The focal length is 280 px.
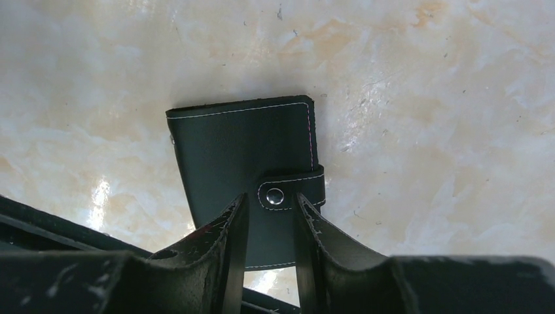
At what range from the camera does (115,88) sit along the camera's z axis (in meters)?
0.16

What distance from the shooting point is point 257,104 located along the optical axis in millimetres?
144

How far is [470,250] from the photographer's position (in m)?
0.19

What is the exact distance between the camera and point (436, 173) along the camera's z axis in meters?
0.17

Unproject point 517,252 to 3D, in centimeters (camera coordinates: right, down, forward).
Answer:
(16.3, 6.3, 19.0)

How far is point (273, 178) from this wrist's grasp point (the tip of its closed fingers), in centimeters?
1.2

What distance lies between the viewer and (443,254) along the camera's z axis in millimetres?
193

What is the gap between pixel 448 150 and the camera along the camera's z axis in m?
0.16

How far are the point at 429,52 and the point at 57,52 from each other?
0.20 m

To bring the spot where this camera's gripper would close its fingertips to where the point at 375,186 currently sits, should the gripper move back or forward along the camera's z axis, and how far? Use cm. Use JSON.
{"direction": "forward", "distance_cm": 2.6}

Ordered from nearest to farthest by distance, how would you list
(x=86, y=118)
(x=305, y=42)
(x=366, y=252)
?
(x=366, y=252), (x=305, y=42), (x=86, y=118)

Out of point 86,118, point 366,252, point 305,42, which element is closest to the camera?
point 366,252

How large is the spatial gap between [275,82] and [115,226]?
5.81 inches

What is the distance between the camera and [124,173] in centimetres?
17.8

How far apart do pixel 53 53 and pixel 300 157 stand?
0.14m

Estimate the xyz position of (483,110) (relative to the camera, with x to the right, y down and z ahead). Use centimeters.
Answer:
(11.3, -2.7, 15.4)

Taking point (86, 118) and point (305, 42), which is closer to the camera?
point (305, 42)

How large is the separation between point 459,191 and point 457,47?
8.5cm

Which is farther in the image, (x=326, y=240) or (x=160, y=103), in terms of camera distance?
(x=160, y=103)

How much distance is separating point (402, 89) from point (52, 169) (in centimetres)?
21.8

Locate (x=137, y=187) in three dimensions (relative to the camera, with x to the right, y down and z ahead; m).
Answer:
(-0.091, 0.018, 0.182)

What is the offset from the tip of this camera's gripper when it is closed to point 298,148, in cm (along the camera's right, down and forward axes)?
(1.5, -2.6, 0.2)

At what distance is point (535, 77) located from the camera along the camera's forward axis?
146 mm

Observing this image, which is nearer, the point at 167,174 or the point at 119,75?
the point at 119,75

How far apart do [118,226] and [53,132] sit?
7.2 centimetres

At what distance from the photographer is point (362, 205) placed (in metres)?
0.18

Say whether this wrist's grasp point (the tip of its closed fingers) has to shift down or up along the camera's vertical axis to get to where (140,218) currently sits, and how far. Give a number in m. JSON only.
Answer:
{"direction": "down", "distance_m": 0.020}
